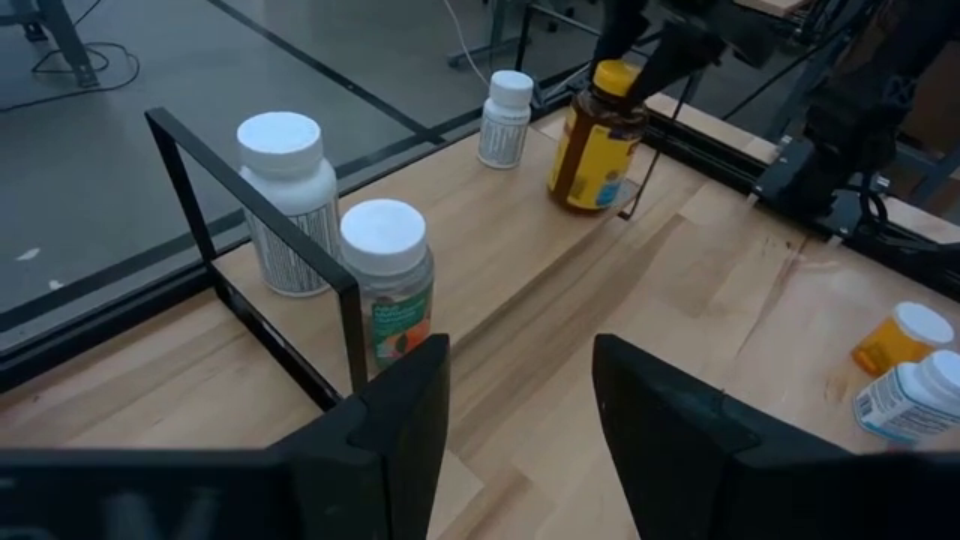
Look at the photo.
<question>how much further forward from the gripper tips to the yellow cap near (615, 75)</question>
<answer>approximately 354 mm</answer>
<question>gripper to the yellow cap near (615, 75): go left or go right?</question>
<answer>right</answer>
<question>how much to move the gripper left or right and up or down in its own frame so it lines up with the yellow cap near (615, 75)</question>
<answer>103 mm right, 74 mm up</answer>
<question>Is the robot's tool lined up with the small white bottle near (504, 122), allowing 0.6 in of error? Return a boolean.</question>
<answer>false</answer>
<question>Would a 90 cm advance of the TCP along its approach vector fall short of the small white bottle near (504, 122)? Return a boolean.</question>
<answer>false</answer>
